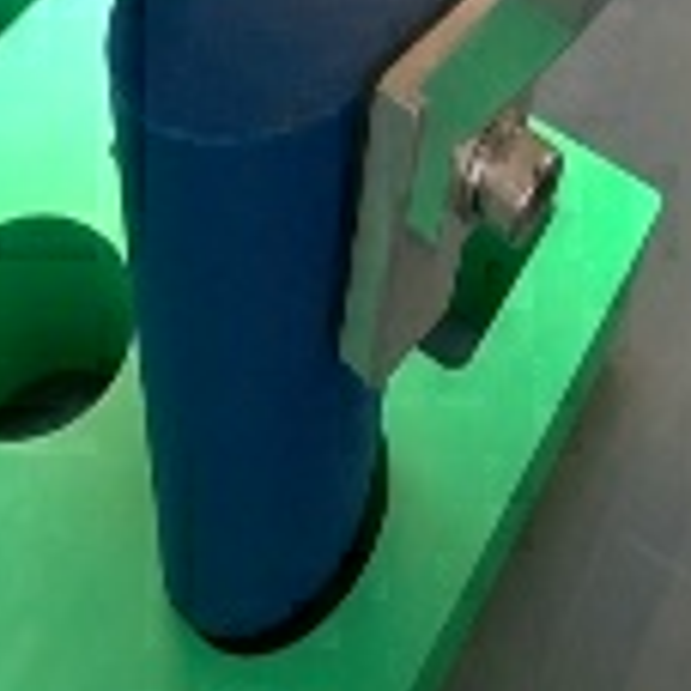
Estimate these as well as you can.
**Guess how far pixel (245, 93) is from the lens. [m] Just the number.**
0.115

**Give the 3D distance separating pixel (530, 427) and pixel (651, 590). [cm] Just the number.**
6.5

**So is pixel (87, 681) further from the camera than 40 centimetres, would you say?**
no

